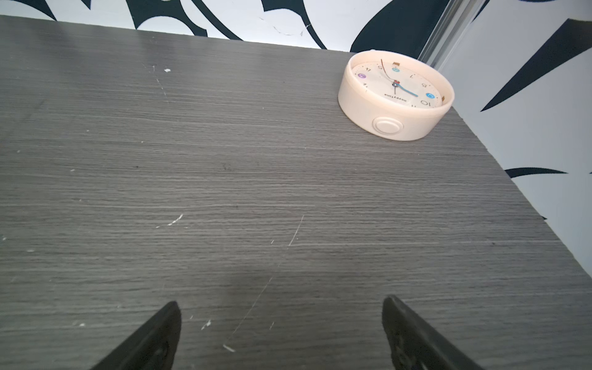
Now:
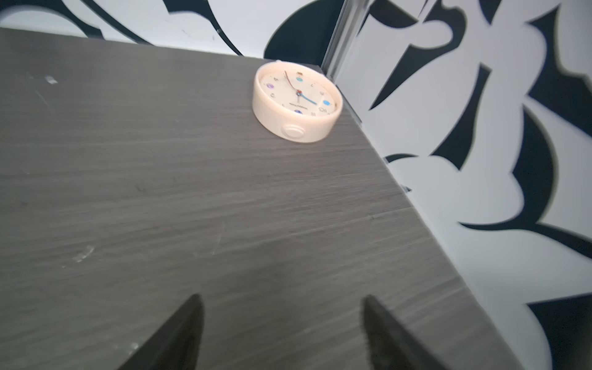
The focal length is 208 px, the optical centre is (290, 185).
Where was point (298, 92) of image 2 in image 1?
[395, 82]
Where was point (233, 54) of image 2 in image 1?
[319, 48]
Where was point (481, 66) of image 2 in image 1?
out of view
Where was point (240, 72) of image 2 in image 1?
[326, 65]
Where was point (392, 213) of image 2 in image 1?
[525, 244]
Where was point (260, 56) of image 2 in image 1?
[347, 50]
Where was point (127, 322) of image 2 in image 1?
[203, 297]
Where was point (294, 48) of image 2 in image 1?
[386, 41]
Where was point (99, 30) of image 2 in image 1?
[205, 30]
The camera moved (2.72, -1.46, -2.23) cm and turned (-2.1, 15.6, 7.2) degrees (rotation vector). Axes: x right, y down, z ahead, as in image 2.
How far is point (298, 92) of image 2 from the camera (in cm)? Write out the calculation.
Same point in image 1: (395, 82)
Lens distortion: small, but non-square pixels can throw off triangulation
Depth ≈ 29.2 cm
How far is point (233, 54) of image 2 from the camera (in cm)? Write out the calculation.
Same point in image 1: (319, 48)
Lens distortion: small, but non-square pixels can throw off triangulation
Depth ≈ 39.9 cm
